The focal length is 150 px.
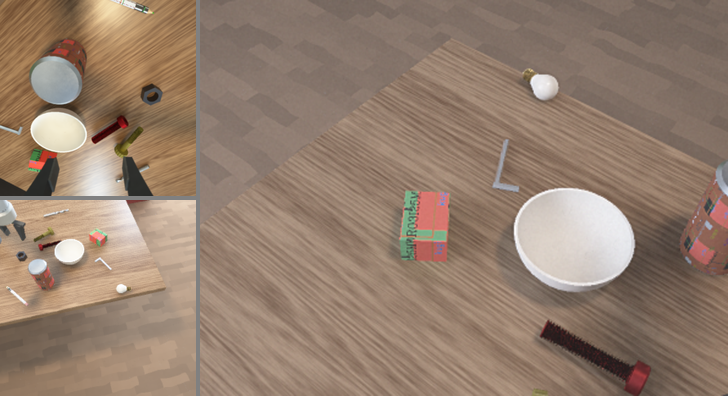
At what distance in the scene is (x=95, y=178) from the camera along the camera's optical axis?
50.5 cm

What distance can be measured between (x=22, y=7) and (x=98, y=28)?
127 mm

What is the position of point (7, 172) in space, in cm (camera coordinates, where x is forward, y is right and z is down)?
(48.3, -29.7, 24.5)

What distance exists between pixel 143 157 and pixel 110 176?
0.449 feet

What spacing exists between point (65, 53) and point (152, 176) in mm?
507

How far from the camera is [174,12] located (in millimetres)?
256

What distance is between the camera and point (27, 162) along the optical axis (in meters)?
0.46

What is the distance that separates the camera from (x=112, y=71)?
0.31 m

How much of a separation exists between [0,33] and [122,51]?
0.22 m

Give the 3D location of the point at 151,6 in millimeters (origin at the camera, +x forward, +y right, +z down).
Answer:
(251, 88, -150)

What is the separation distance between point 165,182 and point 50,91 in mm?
549

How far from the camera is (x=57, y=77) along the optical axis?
182 millimetres

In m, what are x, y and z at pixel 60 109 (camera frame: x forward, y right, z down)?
(0.311, -0.079, 0.024)

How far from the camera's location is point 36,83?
0.19 m

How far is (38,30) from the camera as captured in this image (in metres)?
0.27

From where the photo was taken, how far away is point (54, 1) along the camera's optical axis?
0.25 m

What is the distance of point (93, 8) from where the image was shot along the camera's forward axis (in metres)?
0.25
